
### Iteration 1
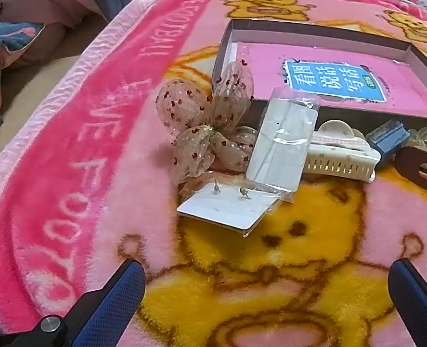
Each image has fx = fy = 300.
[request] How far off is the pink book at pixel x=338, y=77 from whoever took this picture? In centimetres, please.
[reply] 34.1
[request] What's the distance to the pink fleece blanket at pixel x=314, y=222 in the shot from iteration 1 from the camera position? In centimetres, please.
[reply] 20.7

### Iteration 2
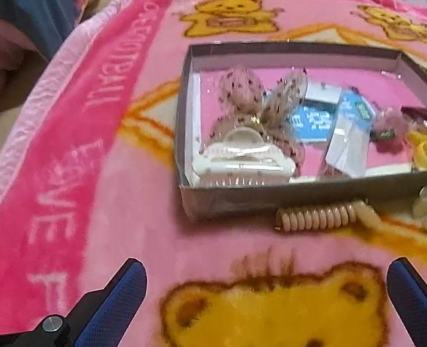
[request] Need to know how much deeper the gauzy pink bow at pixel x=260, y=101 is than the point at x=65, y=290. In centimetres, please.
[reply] 7.3
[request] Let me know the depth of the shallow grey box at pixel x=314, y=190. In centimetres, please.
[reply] 19.7
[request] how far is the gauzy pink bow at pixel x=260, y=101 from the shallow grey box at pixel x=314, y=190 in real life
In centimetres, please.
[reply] 10.6

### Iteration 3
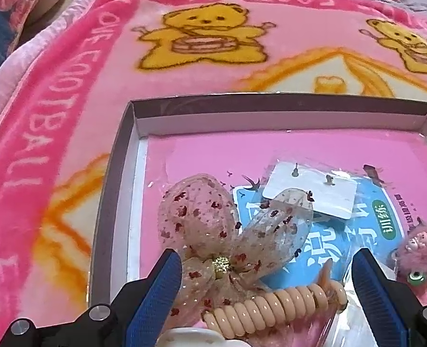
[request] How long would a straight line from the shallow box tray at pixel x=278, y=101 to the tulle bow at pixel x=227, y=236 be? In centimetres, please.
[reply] 13.6
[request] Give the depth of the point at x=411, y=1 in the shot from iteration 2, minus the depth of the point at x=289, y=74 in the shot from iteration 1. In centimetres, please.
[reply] 31.4

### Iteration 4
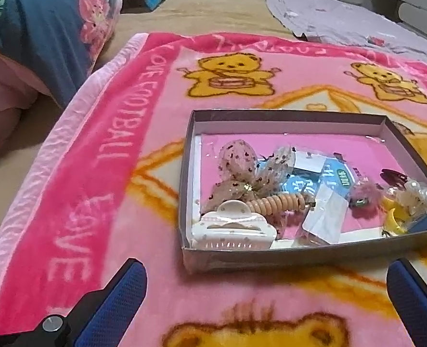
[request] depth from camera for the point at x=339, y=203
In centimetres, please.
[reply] 29.9
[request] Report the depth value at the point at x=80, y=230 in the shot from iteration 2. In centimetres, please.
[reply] 22.3
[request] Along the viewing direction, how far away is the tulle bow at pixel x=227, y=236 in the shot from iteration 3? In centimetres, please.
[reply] 16.0
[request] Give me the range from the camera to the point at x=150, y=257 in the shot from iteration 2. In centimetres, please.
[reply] 20.4
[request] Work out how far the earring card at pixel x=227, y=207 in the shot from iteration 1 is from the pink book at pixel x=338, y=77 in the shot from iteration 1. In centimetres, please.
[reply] 25.2
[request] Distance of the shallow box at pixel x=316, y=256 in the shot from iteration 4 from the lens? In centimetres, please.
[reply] 24.1
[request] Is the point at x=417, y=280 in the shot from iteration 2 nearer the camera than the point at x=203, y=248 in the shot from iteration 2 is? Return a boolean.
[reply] True
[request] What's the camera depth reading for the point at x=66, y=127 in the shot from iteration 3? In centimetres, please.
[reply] 27.3
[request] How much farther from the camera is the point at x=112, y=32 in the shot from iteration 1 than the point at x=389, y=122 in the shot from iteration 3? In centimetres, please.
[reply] 19.2
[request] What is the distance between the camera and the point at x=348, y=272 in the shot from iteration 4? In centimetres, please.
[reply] 25.1
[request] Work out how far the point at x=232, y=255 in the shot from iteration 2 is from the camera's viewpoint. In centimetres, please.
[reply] 20.0
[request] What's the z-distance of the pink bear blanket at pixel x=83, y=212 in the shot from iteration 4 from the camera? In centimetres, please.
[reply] 32.3
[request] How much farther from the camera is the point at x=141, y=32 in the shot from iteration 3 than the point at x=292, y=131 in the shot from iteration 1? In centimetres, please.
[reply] 17.8
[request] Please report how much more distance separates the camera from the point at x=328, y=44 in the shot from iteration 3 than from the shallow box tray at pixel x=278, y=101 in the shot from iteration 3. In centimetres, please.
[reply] 13.7
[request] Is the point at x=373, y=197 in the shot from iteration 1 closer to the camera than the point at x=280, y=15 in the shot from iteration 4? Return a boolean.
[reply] True
